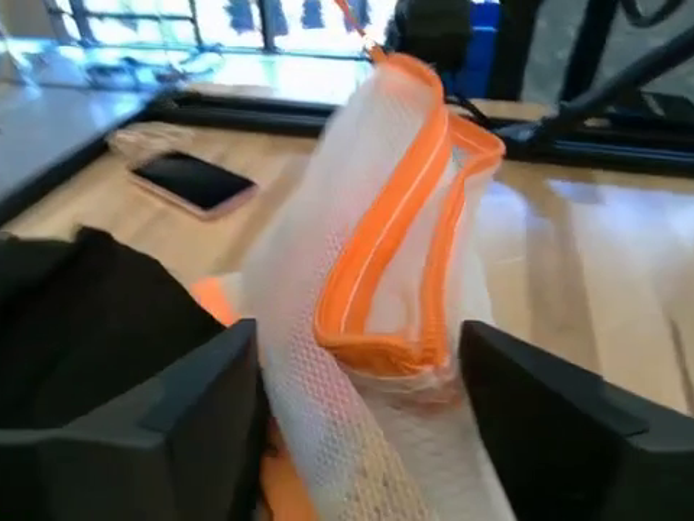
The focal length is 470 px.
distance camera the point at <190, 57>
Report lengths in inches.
Approx. 125.2 in.
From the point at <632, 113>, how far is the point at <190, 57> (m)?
Approx. 3.222 m.
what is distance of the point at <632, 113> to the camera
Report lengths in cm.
Approx. 57.6 cm.
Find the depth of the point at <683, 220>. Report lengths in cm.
Approx. 46.8 cm.
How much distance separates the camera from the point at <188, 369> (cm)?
Approx. 7.6 cm.
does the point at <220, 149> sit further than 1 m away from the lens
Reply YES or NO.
NO.
